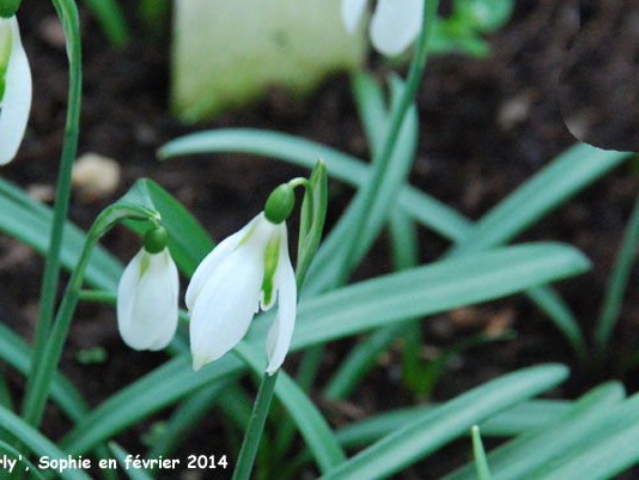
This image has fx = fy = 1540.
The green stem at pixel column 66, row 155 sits 23 cm from the camera.
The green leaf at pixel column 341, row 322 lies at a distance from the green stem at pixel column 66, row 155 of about 6 cm.
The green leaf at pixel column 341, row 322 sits 26 cm from the camera.
